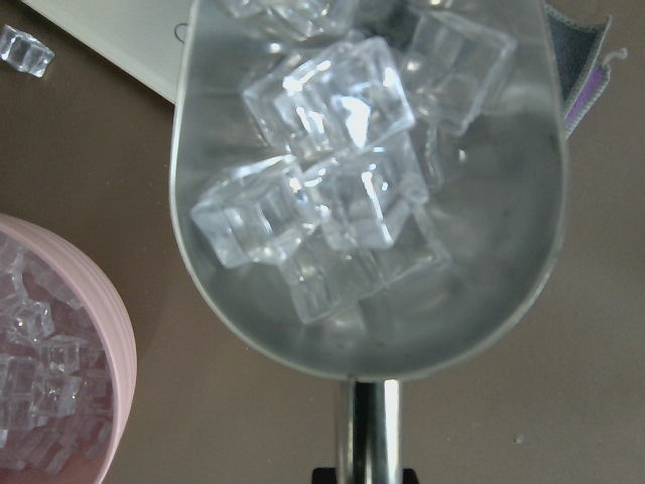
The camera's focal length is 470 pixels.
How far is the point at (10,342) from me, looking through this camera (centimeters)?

30.0 cm.

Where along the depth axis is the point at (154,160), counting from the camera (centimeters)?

32.0 cm.

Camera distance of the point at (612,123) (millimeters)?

309 mm.

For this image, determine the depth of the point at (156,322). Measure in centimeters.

33.6 cm.

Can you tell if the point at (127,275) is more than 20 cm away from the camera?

Yep.

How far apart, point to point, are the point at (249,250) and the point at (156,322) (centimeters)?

22.2 cm.

